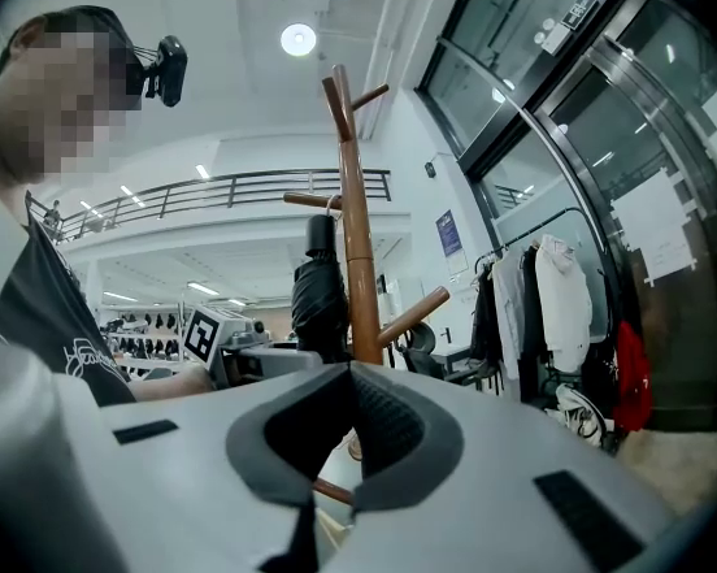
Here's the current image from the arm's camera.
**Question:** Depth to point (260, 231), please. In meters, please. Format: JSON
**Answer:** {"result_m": 2.289}

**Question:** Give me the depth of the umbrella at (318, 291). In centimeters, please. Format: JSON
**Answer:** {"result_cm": 20.9}

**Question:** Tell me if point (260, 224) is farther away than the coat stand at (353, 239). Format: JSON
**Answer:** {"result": true}

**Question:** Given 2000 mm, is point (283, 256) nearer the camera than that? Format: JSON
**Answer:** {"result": false}

